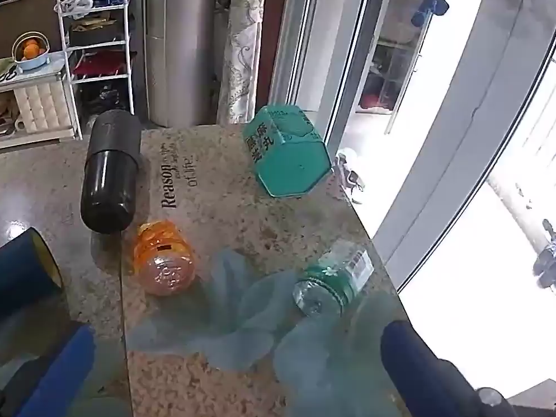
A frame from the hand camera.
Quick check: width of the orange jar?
about 6.3 centimeters
